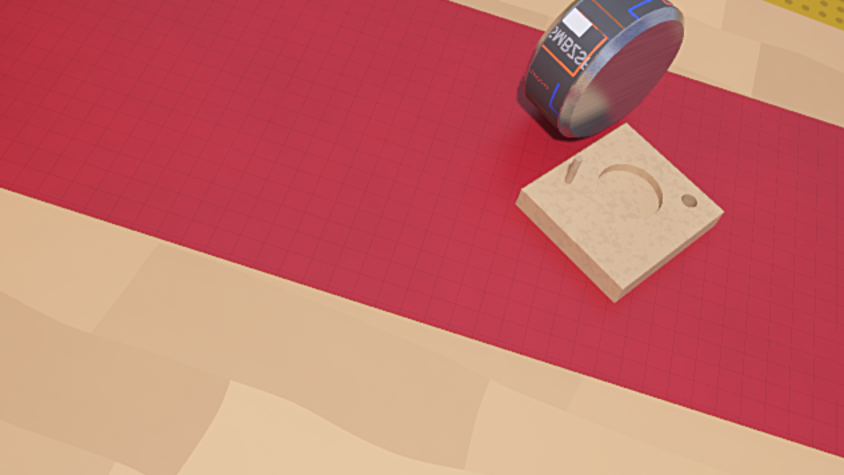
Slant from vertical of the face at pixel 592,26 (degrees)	55°
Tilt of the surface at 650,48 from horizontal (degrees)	90°
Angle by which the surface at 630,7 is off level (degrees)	8°
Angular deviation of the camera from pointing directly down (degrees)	36°
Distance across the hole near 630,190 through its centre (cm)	3 cm
